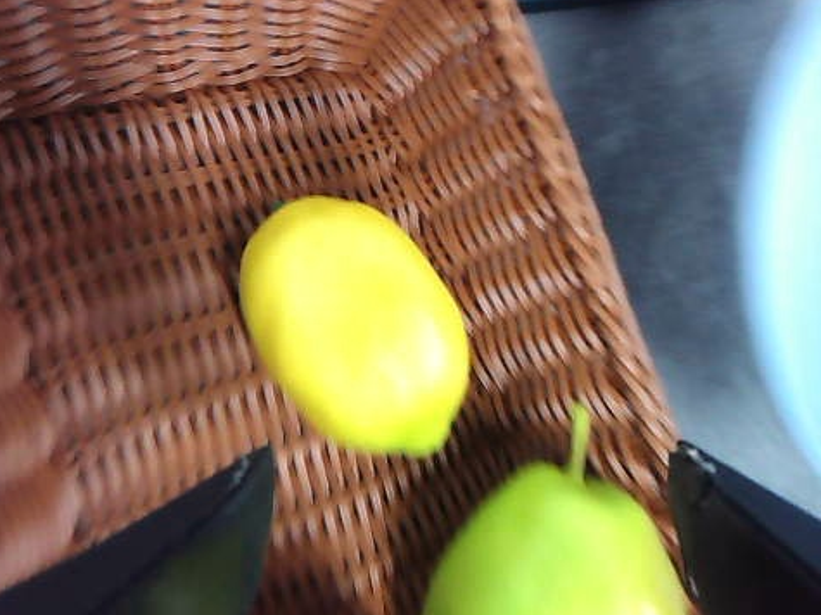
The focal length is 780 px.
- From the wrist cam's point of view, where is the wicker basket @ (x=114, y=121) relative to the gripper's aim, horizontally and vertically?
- The move is 108 mm left and 42 mm up.
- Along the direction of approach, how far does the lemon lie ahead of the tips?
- It's 76 mm.
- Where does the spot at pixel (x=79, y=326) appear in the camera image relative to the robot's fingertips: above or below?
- In the camera image, the spot at pixel (x=79, y=326) is above the robot's fingertips.
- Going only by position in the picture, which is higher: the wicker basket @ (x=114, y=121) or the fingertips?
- The wicker basket @ (x=114, y=121) is higher in the picture.
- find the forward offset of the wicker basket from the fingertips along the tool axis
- The wicker basket: 127 mm.
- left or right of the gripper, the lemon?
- left
